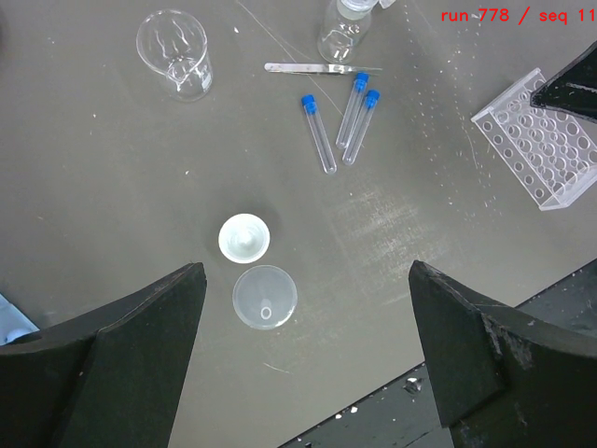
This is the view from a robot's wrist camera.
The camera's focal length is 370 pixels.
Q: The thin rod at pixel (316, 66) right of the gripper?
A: Yes
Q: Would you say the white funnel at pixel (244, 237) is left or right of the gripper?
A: Left
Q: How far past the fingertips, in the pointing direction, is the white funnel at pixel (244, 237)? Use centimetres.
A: 12.9 cm
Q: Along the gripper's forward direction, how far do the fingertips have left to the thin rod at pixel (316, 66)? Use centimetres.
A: 29.7 cm
